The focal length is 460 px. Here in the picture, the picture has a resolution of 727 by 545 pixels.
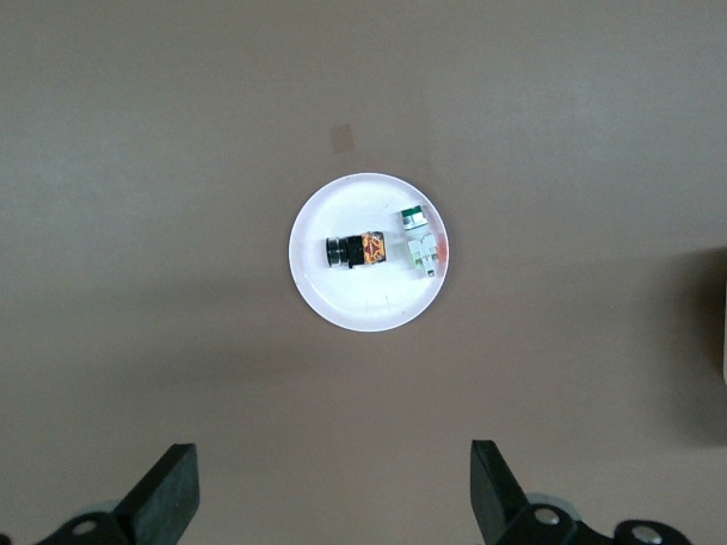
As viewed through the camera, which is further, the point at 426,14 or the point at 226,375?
the point at 226,375

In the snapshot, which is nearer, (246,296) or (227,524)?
(246,296)

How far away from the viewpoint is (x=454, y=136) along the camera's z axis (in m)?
0.528

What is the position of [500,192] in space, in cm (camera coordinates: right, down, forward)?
(15.9, -9.3, 53.6)

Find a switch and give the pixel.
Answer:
(419, 239)

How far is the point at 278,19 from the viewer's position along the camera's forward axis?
51.2 cm

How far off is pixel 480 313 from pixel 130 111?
47.3 cm

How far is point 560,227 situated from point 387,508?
1.384 ft

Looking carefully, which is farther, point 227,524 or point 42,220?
point 227,524

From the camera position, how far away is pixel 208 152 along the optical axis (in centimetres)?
53.8

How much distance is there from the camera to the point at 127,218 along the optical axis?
0.553m

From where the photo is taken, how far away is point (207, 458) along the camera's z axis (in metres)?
0.601

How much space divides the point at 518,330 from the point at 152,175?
1.561 ft

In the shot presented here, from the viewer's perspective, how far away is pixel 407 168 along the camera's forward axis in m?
0.535

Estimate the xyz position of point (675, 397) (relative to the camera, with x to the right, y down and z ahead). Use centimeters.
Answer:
(39.1, 15.7, 57.0)

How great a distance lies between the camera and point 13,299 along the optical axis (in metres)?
0.573

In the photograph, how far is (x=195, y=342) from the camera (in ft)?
1.888

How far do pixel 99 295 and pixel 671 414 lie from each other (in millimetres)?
730

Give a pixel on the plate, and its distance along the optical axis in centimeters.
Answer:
(350, 302), 55.9 centimeters
